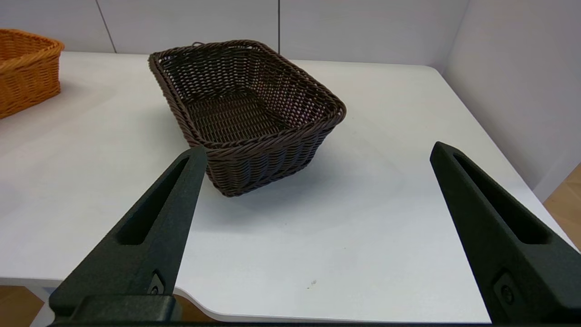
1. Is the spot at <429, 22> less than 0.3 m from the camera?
No
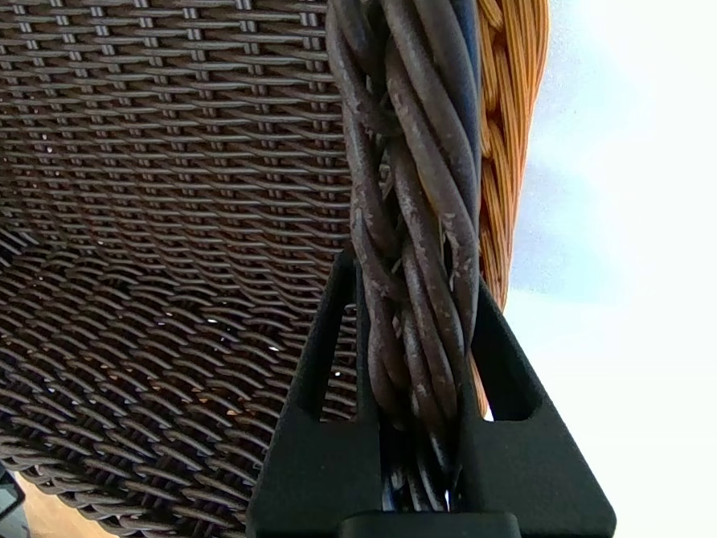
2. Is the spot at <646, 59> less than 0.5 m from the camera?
Yes
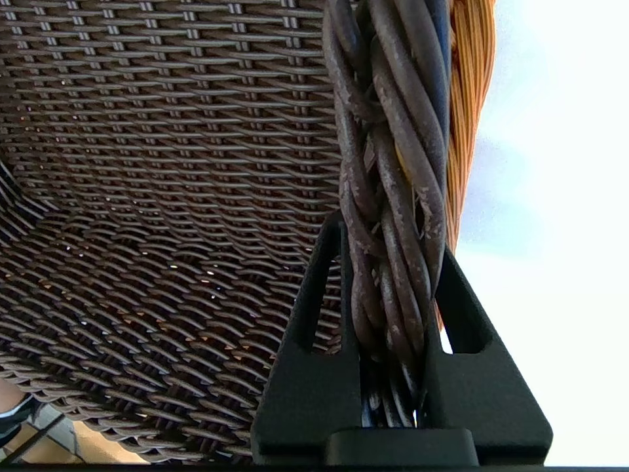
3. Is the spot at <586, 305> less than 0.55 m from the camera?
Yes
